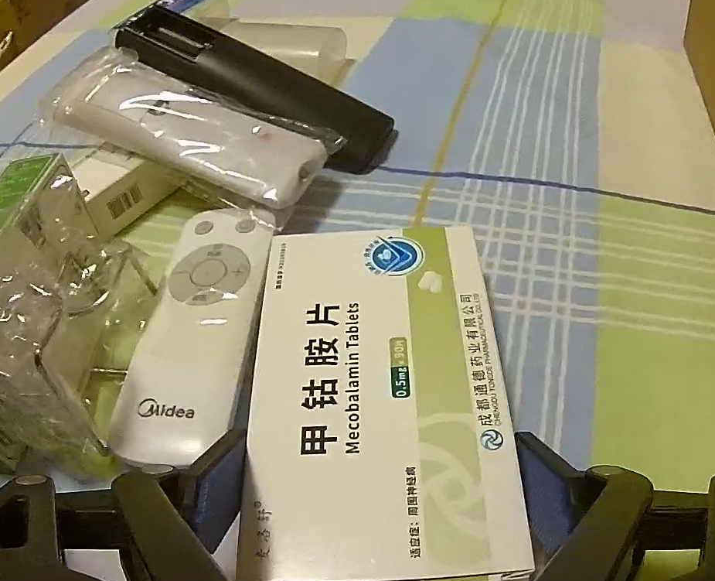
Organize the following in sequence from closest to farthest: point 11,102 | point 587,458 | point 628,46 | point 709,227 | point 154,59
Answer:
1. point 587,458
2. point 709,227
3. point 154,59
4. point 628,46
5. point 11,102

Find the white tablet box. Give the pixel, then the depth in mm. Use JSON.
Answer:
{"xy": [384, 388], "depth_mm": 136}

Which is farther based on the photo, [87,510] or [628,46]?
[628,46]

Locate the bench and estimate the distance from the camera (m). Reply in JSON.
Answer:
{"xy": [539, 94], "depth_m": 0.294}

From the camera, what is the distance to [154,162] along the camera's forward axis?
24.4cm

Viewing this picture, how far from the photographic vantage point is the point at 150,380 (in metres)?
0.178

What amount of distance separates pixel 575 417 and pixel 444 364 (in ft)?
0.195

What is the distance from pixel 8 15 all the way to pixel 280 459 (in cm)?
117.1

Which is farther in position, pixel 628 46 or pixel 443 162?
pixel 628 46

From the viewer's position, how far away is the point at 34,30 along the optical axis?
0.966 m

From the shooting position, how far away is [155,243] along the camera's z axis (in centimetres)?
24.7

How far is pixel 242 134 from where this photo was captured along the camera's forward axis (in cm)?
24.1

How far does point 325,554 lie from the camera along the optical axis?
11.1cm

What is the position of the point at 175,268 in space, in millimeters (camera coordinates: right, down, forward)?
(-69, -8, 212)

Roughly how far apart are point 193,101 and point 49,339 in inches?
5.52

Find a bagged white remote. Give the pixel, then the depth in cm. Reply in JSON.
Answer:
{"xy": [191, 342], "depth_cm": 18.7}

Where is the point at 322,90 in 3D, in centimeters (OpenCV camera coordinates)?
(-1.7, -9.5, 26.5)

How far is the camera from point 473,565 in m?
0.107

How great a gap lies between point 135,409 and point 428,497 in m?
0.101

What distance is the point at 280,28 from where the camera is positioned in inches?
12.56
